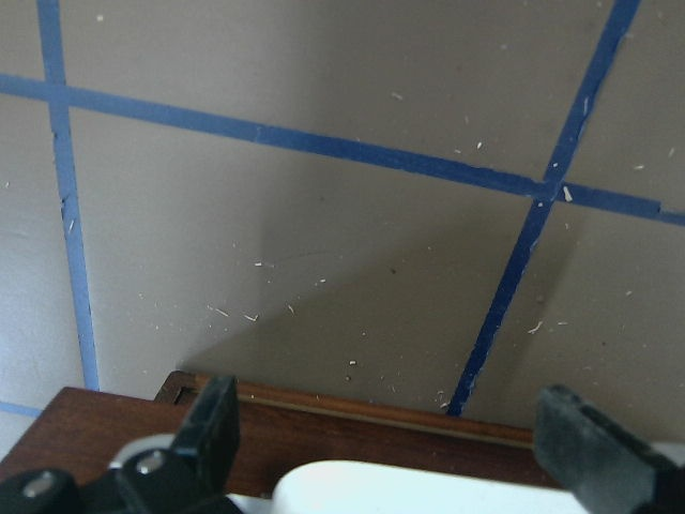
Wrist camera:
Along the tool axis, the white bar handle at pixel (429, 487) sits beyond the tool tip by 1 centimetre.
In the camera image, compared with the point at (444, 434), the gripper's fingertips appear higher.
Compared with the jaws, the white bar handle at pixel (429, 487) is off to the right.
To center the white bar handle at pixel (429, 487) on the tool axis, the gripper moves 1.6 cm right and 4.7 cm down.
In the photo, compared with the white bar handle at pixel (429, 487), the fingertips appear higher.
